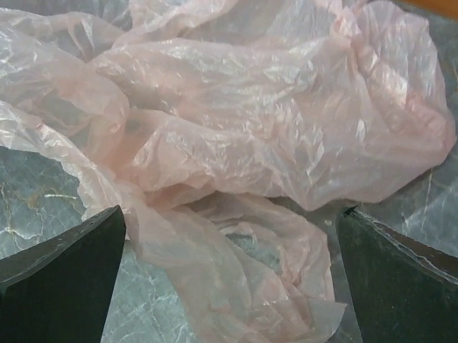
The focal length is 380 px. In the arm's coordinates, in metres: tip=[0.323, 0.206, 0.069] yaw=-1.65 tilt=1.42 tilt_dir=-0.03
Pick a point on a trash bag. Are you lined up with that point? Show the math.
Trash bag: at (218, 85)
Where the gripper would land if lowered straight down: (268, 257)
Gap right in the picture ≈ -0.007 m
Gap up in the picture ≈ 0.070 m
Picture right, in the arm's axes = (cos(yaw), sin(yaw)) = (cos(-1.65), sin(-1.65)) = (-0.079, -0.997)
Picture up, in the arm's axes = (-sin(yaw), cos(yaw)) = (0.997, -0.079)
Move = gap right × picture right + gap up × picture up = -0.007 × (-0.079, -0.997) + 0.070 × (0.997, -0.079) = (0.070, 0.001) m
Goal = tip + move = (0.323, 0.206) + (0.070, 0.001) = (0.393, 0.207) m
Length of the move = √(0.070² + 0.001²) = 0.070 m
Lined up (within 0.02 m)? 0.070 ≥ 0.02, so no
